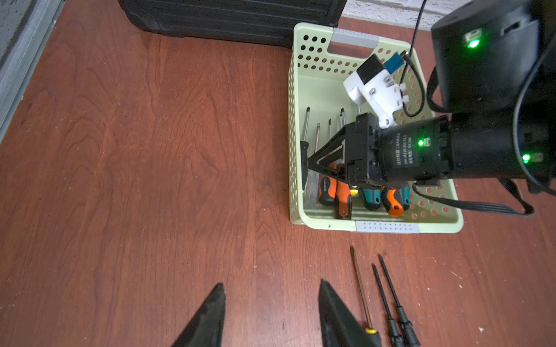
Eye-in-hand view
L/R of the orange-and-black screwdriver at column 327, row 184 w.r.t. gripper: right
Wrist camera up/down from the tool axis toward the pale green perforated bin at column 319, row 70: up
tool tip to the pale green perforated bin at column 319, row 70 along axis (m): 0.360
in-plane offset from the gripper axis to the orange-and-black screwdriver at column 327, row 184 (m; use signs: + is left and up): [-0.079, -0.055]
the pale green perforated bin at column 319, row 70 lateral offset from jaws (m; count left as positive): -0.086
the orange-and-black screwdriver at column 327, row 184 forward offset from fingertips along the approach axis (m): 0.193
